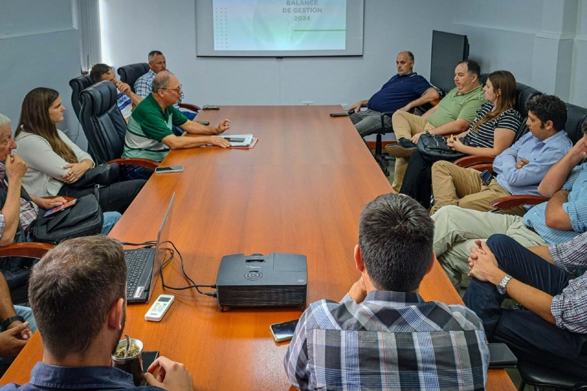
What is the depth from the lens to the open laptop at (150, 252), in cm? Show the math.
Edge pixels: (173, 193), (129, 303)
Real size parallel to the image plane ≈ 38.3 cm
Apparent size = √((173 - 129)² + (303 - 193)²) = 118 px
Focal length ≈ 580 px
Depth = focal length × real size / apparent size = 580 × 38.3 / 118 = 188.3 cm
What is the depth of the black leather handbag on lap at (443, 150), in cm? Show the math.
Edge pixels: (417, 151), (465, 154)
Real size parallel to the image plane ≈ 34.7 cm
Apparent size = √((465 - 417)² + (154 - 151)²) = 48 px
Depth = focal length × real size / apparent size = 580 × 34.7 / 48 = 419.3 cm
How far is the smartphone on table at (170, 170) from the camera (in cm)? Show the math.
Edge pixels: (154, 170), (183, 169)
Real size parallel to the image plane ≈ 15.8 cm
Apparent size = √((183 - 154)² + (170 - 169)²) = 29 px
Depth = focal length × real size / apparent size = 580 × 15.8 / 29 = 316.0 cm
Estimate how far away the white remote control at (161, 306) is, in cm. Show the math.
Edge pixels: (168, 294), (150, 321)
Real size parallel to the image plane ≈ 9.6 cm
Apparent size = √((168 - 150)² + (321 - 294)²) = 32 px
Depth = focal length × real size / apparent size = 580 × 9.6 / 32 = 174.0 cm
